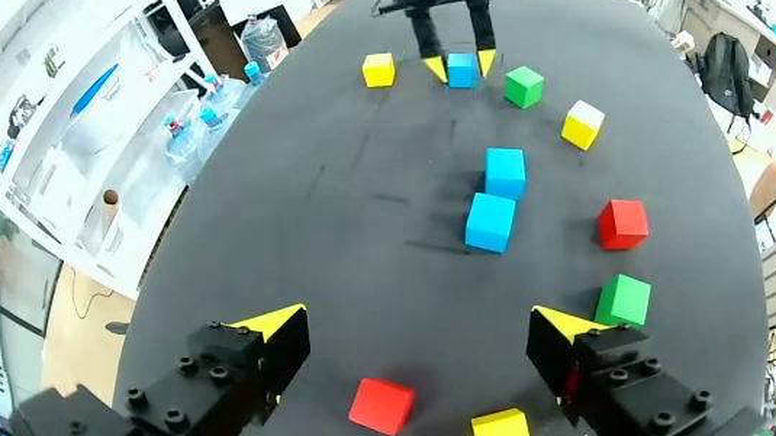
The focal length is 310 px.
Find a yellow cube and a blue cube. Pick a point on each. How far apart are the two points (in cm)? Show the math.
Yellow cube: at (501, 432), depth ≈ 13.0 cm
Blue cube: at (492, 213), depth ≈ 20.7 cm
Gap across the image ≈ 12.1 cm
Depth gap = 20.7 - 13.0 = 7.7 cm
Straight-line distance = sqrt(gap across the image^2 + depth gap^2) = sqrt(12.1^2 + 7.7^2) = 14.3 cm
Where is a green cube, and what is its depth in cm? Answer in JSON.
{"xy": [524, 83], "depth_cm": 27.9}
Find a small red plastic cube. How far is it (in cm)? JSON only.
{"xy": [382, 406], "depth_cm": 14.7}
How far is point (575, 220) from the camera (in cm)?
22.7
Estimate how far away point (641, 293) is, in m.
0.16
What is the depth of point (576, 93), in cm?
30.9
